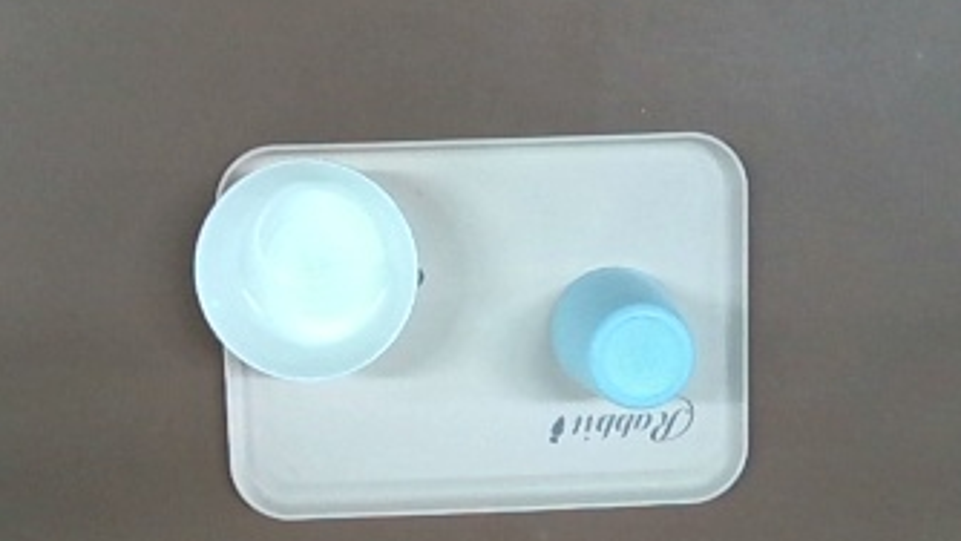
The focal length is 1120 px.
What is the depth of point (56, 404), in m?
0.658
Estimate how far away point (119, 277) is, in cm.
65.1
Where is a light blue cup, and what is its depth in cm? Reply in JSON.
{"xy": [620, 332], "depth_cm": 57.2}
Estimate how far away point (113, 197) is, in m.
0.646
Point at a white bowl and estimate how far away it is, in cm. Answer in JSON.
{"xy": [306, 254], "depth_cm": 63.3}
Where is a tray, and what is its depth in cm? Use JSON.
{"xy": [464, 418], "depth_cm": 66.3}
